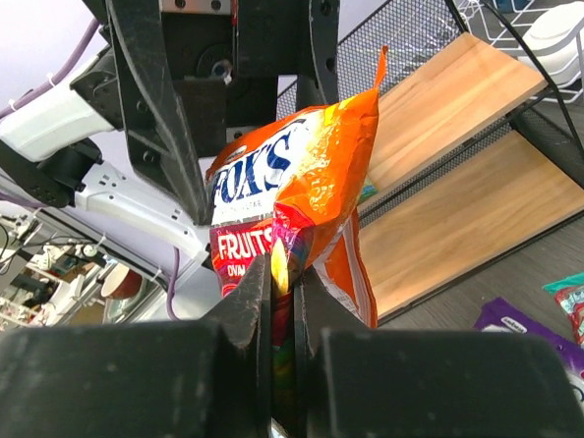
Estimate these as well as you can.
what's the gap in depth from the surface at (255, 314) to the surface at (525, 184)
It's 340 mm farther away.
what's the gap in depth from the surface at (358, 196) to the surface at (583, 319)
It's 188 mm farther away.
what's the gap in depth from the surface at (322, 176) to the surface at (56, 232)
It's 677 mm farther away.
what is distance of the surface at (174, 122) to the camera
Approximately 180 mm.
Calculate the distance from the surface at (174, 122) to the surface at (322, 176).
I get 98 mm.
